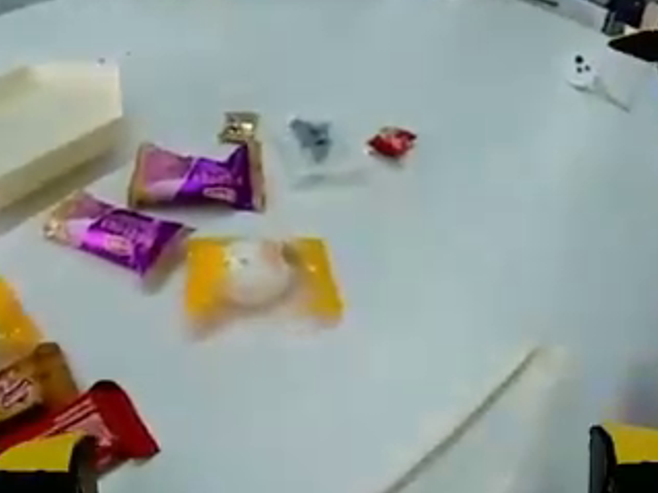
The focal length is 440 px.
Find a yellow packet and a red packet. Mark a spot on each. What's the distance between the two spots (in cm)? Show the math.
Yellow packet: pixel (234, 273), depth ≈ 19.1 cm
Red packet: pixel (102, 413), depth ≈ 13.6 cm
Difference across the image ≈ 6.4 cm
Depth difference = 19.1 − 13.6 = 5.5 cm
Total distance = √(difference across the image² + depth difference²) = √(6.4² + 5.5²) = 8.4 cm
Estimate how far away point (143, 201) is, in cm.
23.8
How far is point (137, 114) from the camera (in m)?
0.329
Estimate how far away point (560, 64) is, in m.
0.675
